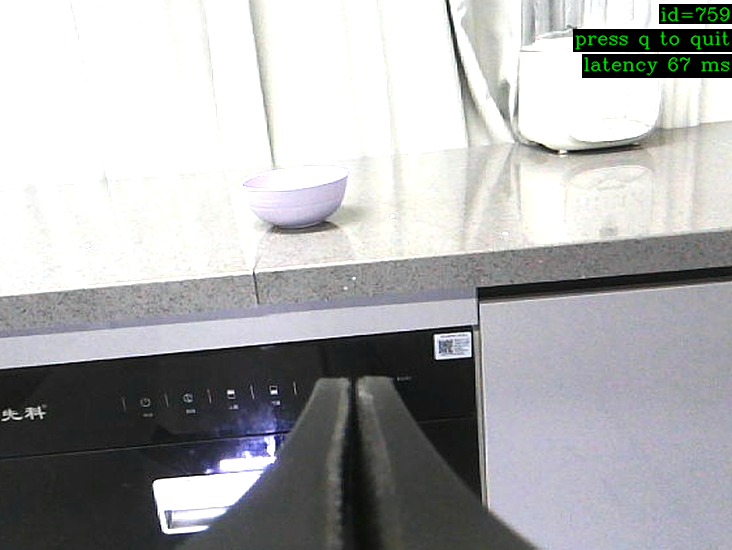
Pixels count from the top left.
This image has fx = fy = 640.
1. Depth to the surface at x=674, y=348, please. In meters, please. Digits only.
0.700
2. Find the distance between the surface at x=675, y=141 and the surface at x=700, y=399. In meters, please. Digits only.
0.540
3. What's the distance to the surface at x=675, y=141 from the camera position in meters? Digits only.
1.096
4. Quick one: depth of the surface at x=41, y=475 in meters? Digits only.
0.783
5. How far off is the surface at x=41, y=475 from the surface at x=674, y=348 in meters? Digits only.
0.738
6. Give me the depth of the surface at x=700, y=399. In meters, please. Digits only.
0.722
